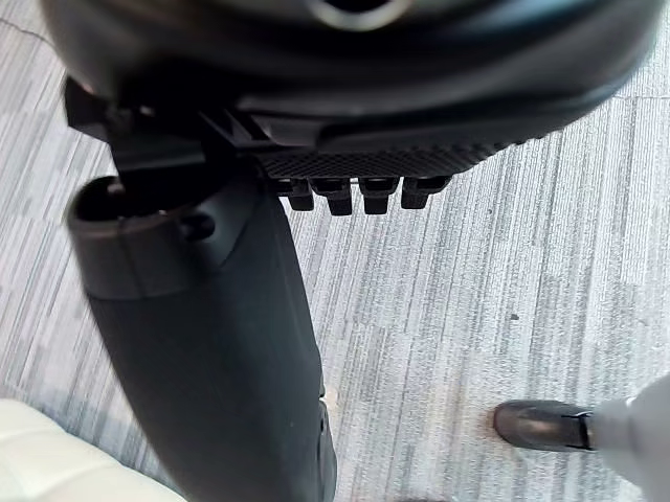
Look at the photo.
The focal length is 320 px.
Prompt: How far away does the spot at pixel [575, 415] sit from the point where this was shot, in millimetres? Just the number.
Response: 411

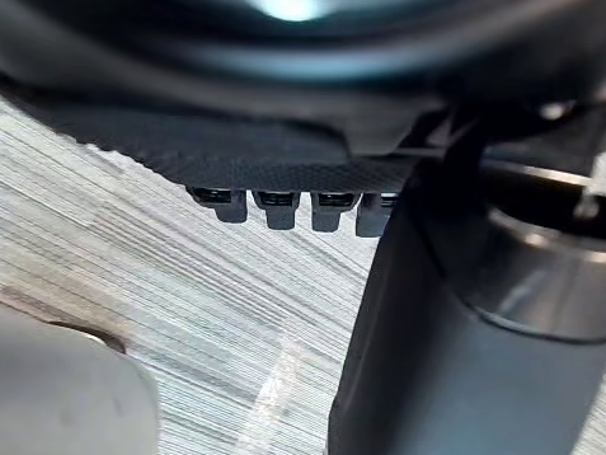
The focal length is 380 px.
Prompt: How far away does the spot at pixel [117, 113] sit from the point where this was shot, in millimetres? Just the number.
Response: 57

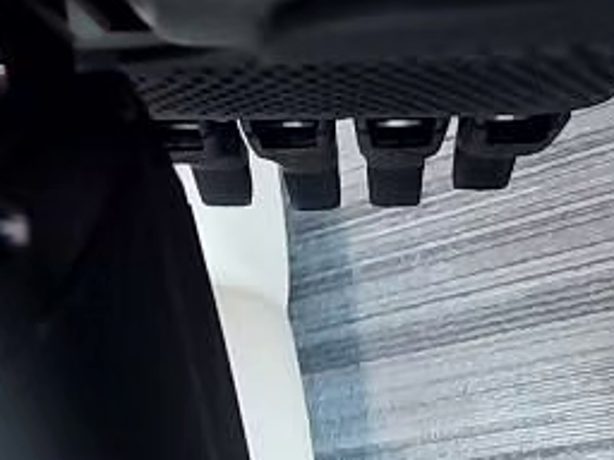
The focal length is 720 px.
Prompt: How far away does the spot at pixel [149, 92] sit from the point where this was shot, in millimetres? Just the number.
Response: 73

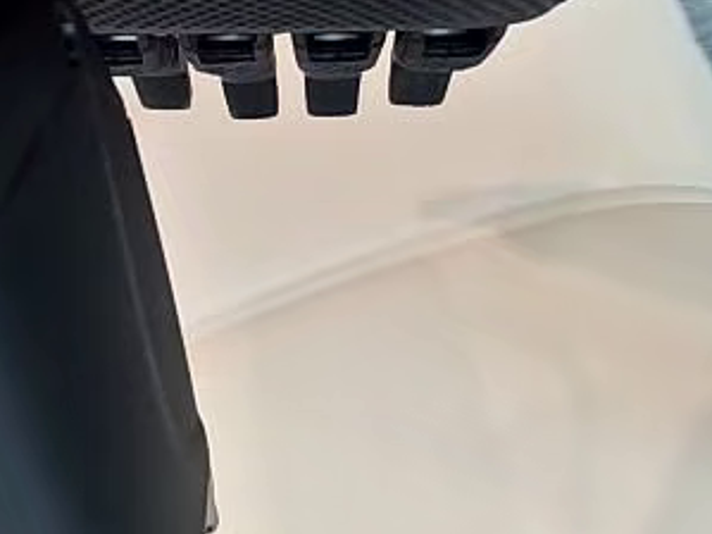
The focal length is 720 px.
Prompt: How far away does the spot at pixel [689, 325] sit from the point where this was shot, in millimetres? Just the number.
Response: 313

